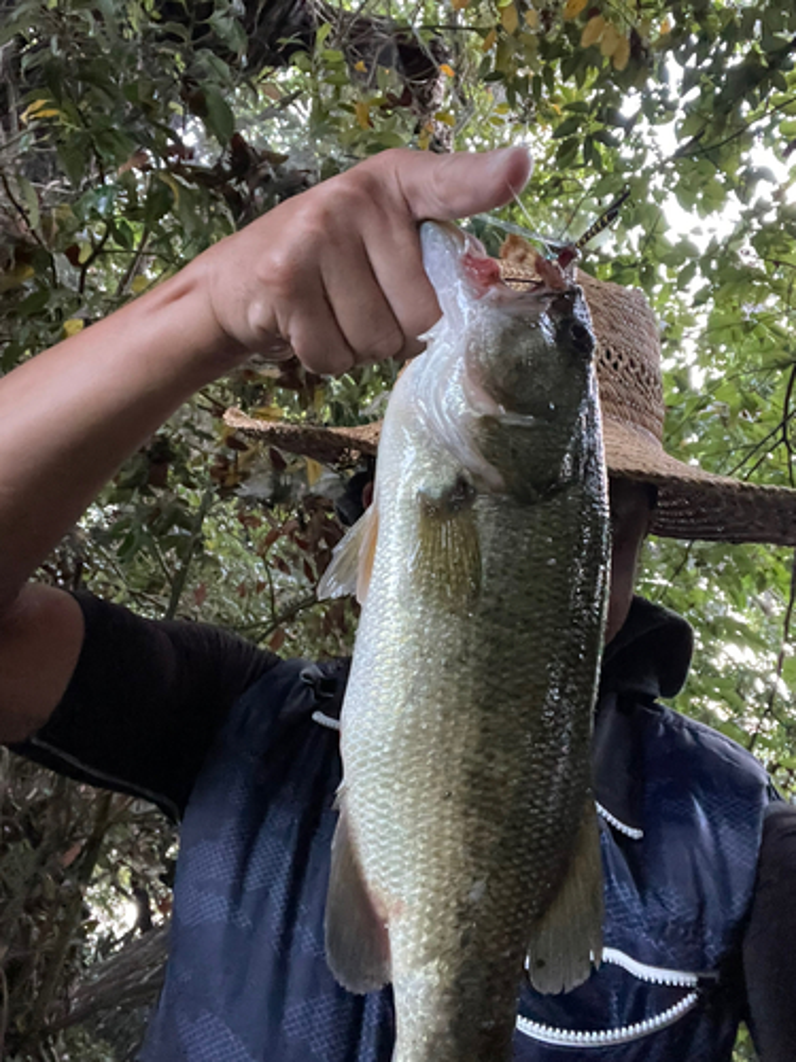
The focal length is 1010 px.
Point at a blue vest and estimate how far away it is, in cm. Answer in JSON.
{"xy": [287, 874], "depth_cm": 71.4}
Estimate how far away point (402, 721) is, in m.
0.561
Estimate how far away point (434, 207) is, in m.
0.552
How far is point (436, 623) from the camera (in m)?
0.567
